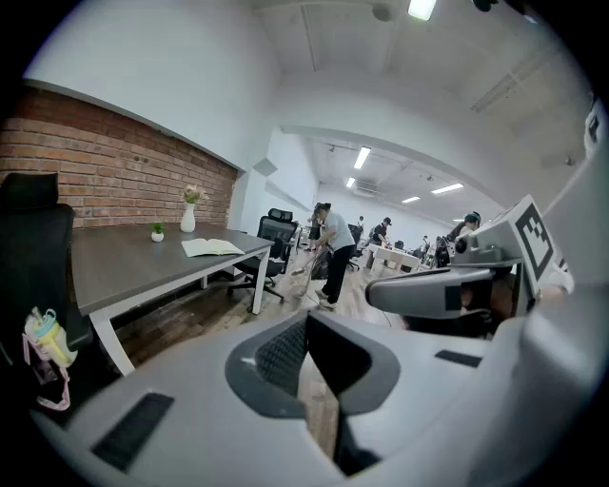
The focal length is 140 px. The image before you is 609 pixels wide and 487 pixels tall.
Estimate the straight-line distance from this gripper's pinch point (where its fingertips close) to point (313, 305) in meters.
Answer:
1.742

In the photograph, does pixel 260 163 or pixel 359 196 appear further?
pixel 359 196

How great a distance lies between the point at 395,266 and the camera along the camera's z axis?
4.508 meters

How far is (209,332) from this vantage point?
0.890m

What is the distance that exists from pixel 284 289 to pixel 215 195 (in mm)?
1432

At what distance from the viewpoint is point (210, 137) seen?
2.951ft

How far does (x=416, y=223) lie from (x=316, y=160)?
171.17 inches

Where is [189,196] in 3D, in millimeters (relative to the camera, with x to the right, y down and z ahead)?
(-756, -309, 765)

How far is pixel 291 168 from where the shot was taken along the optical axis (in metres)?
2.858

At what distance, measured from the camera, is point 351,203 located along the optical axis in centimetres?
508.3

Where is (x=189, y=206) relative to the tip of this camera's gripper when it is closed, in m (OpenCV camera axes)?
(-0.791, -0.302, 0.693)

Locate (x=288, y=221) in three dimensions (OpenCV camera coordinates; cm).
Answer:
(-22.1, -29.9, 188.6)

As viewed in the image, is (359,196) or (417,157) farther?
(359,196)

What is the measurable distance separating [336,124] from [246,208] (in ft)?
4.870

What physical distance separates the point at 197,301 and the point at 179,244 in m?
0.899

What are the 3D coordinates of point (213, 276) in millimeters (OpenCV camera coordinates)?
(-1132, 407, 1572)

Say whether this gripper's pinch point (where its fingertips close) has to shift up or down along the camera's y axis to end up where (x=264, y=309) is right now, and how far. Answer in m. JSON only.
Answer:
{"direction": "down", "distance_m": 0.632}

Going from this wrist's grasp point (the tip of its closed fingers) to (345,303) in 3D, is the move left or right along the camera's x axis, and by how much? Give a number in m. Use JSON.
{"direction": "right", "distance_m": 0.556}

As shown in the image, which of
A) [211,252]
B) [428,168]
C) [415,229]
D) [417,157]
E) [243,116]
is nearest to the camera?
[211,252]

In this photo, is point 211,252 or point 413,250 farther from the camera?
point 413,250

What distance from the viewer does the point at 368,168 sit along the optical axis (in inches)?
155.49

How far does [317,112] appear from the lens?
1381 millimetres

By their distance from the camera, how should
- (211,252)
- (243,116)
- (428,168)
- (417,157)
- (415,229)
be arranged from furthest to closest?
(415,229)
(428,168)
(417,157)
(243,116)
(211,252)

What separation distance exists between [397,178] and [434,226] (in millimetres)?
2617

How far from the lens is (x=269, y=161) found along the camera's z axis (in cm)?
157.1

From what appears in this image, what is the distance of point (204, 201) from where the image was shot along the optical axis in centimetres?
121.3

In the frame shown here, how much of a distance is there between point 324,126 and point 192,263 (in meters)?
1.853
